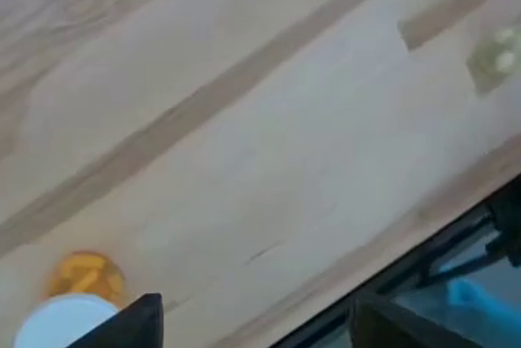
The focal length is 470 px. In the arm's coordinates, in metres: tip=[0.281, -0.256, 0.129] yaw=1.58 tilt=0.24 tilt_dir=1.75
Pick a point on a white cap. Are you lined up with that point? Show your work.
White cap: at (71, 314)
Where the gripper would land: (173, 193)
Error right in the picture ≈ -0.048 m
Error up in the picture ≈ -0.029 m
Picture right, in the arm's axes = (cos(yaw), sin(yaw)) = (cos(1.58), sin(1.58)) = (-0.009, 1.000)
Picture up, in the arm's axes = (-sin(yaw), cos(yaw)) = (-1.000, -0.009)
Move = error right × picture right + error up × picture up = -0.048 × (-0.009, 1.000) + (-0.029) × (-1.000, -0.009) = (0.029, -0.048) m
New position = tip + move = (0.281, -0.256) + (0.029, -0.048) = (0.310, -0.304) m
Length of the move = √(0.029² + (-0.048)²) = 0.056 m
Lined up (within 0.02 m)? 0.056 ≥ 0.02, so no
